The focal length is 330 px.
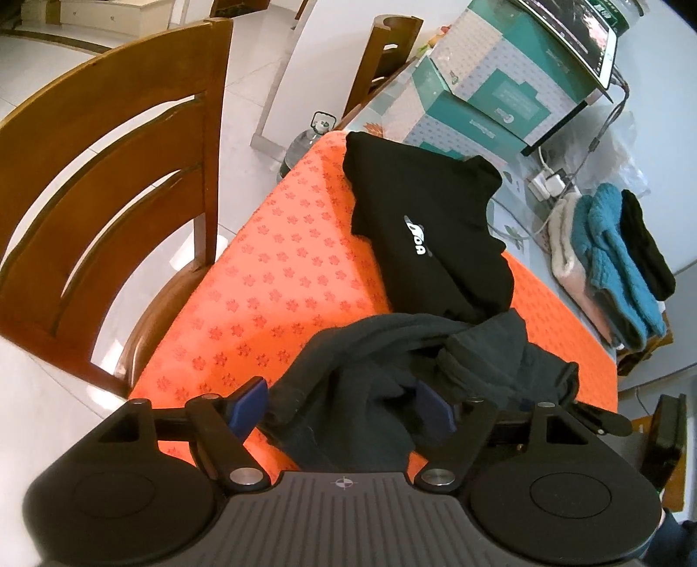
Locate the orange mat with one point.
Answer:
[279,279]

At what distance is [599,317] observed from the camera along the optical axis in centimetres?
54.5

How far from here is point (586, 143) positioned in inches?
26.31

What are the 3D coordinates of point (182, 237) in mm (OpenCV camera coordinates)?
(-581, -233, 1056)

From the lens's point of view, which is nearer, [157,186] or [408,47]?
[157,186]

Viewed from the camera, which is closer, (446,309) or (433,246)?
(446,309)

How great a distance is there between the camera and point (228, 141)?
1336mm

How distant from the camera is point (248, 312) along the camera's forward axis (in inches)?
10.84

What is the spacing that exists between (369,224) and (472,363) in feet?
0.561

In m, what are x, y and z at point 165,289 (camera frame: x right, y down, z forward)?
(-0.367, -0.028, 0.600)

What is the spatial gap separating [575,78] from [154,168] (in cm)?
56.1

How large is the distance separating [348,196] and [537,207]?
54.4cm

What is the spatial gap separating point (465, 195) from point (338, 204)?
0.176 meters

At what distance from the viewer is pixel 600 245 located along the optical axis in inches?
18.14

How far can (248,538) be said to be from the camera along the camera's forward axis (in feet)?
0.139

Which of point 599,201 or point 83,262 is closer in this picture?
point 83,262

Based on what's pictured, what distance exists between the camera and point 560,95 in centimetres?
29.0

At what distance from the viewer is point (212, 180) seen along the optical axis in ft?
1.529
